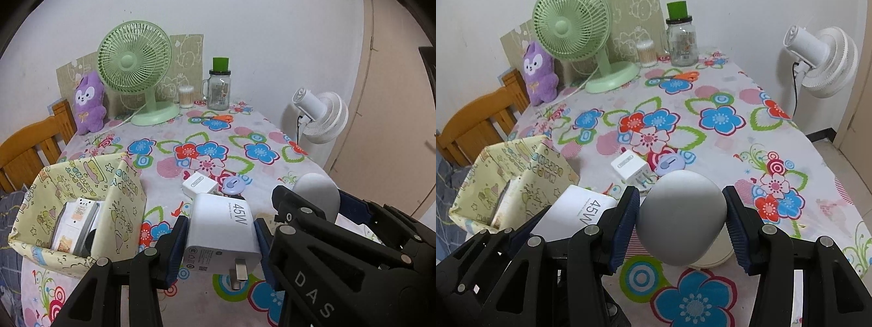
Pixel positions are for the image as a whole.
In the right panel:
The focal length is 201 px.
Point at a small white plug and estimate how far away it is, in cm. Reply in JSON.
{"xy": [633, 166], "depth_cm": 26.4}
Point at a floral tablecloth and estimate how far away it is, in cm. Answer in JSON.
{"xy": [714, 119], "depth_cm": 34.9}
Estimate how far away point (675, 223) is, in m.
0.095
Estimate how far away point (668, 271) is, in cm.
18.0
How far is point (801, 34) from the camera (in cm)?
49.2
